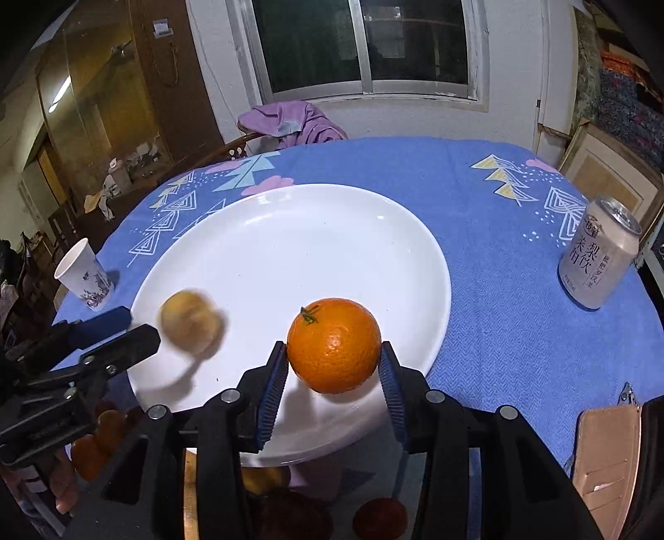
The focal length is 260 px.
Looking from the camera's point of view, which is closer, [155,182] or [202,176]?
[202,176]

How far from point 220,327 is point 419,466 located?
17.0cm

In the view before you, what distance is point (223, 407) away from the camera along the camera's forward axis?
0.069 m

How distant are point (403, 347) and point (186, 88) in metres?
1.374

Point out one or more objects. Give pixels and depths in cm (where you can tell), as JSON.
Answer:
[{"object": "brown pouch", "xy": [606, 453]}, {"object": "paper cup", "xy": [85, 276]}, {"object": "blurred yellow-brown fruit", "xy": [192, 322], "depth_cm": 14.6}, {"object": "drink can", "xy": [598, 258]}, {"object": "large white plate", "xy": [299, 249], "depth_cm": 23.1}]

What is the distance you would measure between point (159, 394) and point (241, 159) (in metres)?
0.456

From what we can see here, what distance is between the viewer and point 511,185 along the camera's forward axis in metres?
0.270

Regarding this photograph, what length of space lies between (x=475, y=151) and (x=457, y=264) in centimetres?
28.5

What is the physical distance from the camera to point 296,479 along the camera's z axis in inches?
4.45

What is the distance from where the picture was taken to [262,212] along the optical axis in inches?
10.09

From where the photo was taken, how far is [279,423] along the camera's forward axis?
0.423 ft

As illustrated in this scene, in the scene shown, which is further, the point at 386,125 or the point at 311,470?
the point at 386,125

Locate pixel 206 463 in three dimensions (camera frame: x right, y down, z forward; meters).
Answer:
(-0.032, 0.046, 0.047)

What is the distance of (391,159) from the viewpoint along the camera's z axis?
0.344m

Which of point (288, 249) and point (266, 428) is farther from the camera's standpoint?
point (288, 249)

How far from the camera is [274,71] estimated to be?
0.983 metres

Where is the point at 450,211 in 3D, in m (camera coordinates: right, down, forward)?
(0.127, -0.078, 0.250)

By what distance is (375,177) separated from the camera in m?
0.313
